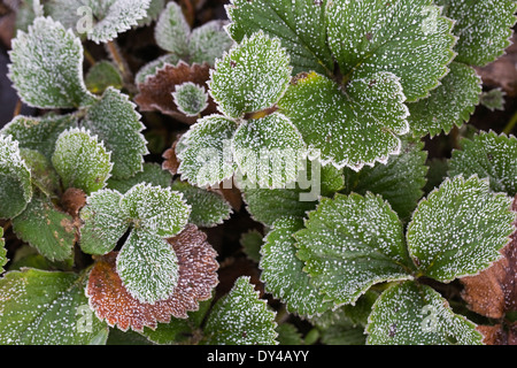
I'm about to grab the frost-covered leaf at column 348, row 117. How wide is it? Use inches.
1.3 in
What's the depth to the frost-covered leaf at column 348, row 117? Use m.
0.310 m
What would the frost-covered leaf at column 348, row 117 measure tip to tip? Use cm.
5.0 cm
